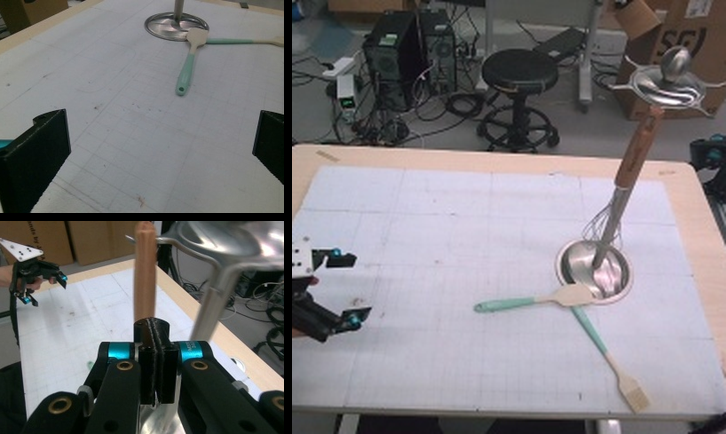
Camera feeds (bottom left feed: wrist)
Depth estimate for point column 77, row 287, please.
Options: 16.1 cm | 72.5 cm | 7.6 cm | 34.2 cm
72.5 cm

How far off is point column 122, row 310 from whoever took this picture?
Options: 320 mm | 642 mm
642 mm

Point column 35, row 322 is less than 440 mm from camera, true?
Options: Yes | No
No

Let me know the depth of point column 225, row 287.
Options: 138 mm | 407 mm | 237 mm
138 mm

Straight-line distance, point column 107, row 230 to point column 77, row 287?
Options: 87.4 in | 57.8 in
57.8 in

